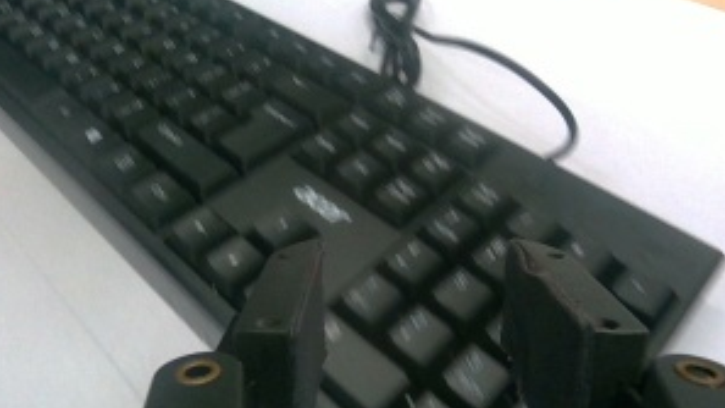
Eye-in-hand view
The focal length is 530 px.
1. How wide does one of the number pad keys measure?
1.4 centimeters
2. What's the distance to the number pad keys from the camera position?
15.2 centimeters
